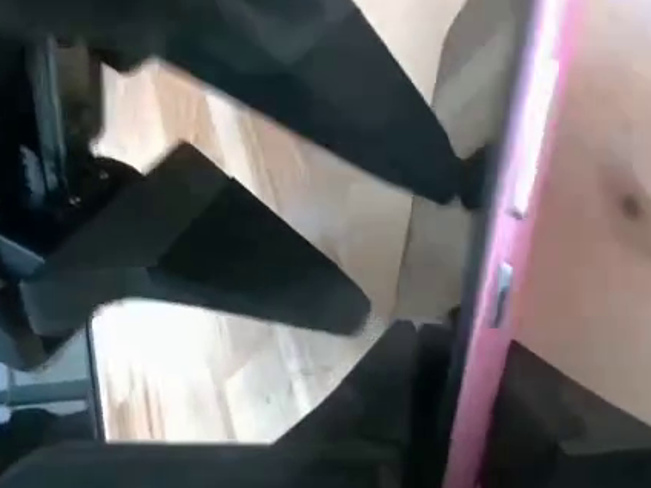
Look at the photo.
depth of the spot at pixel x=337, y=26
Maybe 0.072 m.
depth of the spot at pixel x=317, y=347
Maybe 0.161 m.
depth of the spot at pixel x=175, y=82
Maybe 0.262 m.
depth of the spot at pixel x=82, y=267
Maybe 0.113 m.
depth of the spot at pixel x=598, y=238
Maybe 0.099 m.
depth of the spot at pixel x=204, y=326
Maybe 0.217 m.
